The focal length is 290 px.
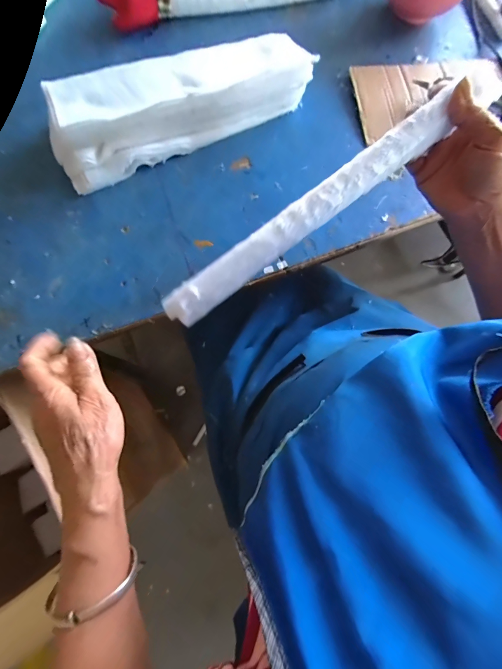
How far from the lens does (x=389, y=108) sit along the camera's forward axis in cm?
43.1

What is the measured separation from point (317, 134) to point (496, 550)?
1.633 ft

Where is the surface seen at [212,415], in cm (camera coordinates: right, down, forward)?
(-5.3, 11.3, 40.6)

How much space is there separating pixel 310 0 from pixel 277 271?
1.683ft

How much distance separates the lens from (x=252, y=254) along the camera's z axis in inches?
10.00

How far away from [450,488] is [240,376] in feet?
0.997

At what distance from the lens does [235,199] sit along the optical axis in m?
0.395

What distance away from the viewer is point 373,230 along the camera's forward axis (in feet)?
1.243

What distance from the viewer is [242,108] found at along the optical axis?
1.311 feet

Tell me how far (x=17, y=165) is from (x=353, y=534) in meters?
0.556

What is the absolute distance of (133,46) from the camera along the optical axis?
462mm

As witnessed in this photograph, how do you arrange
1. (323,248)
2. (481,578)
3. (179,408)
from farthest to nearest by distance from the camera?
(179,408) → (323,248) → (481,578)

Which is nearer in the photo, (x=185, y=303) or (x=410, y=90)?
(x=185, y=303)

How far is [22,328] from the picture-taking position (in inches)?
13.24

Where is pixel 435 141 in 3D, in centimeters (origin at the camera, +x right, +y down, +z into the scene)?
(16.2, -17.0, 25.5)

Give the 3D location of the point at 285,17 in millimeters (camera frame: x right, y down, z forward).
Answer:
(57, -535, 489)

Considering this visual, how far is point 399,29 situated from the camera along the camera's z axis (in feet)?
1.596

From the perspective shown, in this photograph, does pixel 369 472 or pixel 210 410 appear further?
pixel 210 410

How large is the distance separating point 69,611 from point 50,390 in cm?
14.7

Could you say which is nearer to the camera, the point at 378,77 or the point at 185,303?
the point at 185,303

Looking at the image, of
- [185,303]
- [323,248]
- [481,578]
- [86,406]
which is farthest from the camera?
[323,248]

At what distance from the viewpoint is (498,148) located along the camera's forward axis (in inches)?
9.44

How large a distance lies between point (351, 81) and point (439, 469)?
55.4 centimetres
